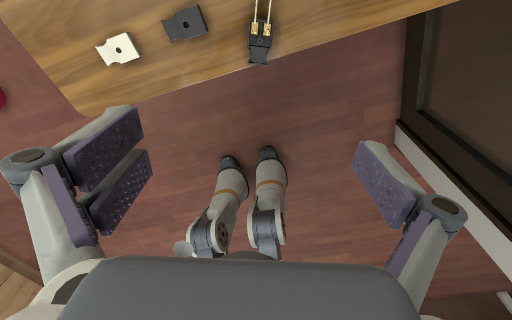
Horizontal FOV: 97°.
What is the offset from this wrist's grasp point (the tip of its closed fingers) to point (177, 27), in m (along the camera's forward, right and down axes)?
(0.099, -0.077, -0.127)

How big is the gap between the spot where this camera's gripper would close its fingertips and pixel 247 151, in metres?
0.80

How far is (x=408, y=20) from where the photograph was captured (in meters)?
0.63

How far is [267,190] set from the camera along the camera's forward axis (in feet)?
2.38

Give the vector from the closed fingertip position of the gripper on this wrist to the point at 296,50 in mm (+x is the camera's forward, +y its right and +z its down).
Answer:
(113, 46, -110)

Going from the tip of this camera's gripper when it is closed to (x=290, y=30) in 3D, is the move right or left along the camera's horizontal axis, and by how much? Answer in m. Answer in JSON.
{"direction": "right", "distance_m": 0.038}

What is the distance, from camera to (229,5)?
0.22m

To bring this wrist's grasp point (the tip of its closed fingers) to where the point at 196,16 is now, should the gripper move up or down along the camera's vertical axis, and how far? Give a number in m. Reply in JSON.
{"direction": "up", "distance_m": 0.133}

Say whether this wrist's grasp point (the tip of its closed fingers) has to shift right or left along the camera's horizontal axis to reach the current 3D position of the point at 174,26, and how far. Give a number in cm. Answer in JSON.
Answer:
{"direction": "left", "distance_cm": 7.9}

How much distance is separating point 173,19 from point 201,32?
0.03 meters

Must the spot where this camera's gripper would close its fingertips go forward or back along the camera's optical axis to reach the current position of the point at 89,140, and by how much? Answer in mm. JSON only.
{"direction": "back", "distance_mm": 45}

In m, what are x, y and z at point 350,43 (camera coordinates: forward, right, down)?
(0.688, 0.284, -0.350)

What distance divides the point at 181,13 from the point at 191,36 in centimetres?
2.1

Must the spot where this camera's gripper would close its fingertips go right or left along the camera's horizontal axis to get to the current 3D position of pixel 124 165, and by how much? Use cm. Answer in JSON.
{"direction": "left", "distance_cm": 6.5}

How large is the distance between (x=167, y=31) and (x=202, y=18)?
0.130ft

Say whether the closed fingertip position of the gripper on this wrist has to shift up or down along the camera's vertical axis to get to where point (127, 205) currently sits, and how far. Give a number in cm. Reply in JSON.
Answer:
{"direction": "down", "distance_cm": 3.0}

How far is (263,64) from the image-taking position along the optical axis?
0.807ft

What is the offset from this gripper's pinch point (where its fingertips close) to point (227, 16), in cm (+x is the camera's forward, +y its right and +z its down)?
(9.6, -2.6, -13.6)

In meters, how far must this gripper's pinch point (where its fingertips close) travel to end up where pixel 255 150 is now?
0.80

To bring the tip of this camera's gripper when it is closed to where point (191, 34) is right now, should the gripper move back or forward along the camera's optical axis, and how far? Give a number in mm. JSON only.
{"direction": "forward", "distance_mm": 100}
